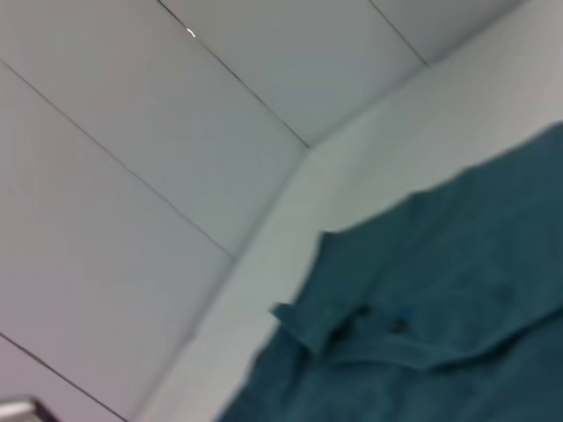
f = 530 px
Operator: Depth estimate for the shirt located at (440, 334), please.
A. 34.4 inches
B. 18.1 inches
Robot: B
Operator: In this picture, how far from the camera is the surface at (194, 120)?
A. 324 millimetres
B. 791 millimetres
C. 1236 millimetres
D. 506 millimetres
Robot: C
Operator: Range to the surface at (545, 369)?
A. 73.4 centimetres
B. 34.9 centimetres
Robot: B
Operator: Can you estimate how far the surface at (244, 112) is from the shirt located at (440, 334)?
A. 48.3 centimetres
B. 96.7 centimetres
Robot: B
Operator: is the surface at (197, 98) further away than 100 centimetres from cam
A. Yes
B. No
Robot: A
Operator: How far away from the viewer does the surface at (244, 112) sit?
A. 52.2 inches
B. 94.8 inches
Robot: A
